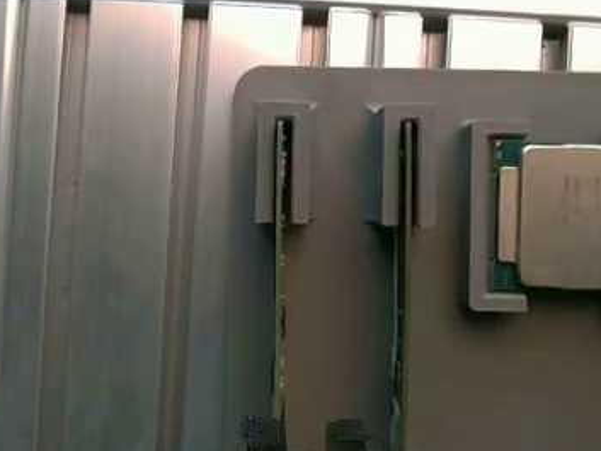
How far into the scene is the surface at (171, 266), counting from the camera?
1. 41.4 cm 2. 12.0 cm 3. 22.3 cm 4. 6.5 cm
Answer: 3
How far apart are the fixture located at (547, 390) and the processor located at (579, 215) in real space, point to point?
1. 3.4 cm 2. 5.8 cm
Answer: 2
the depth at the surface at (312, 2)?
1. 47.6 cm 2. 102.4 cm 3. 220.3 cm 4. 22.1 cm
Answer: 4
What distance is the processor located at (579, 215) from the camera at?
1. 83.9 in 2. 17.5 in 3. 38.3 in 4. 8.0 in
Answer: 4
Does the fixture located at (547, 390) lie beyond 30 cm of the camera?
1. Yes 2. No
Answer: 2
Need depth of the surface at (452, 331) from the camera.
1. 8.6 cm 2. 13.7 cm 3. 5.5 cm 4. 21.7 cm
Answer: 4
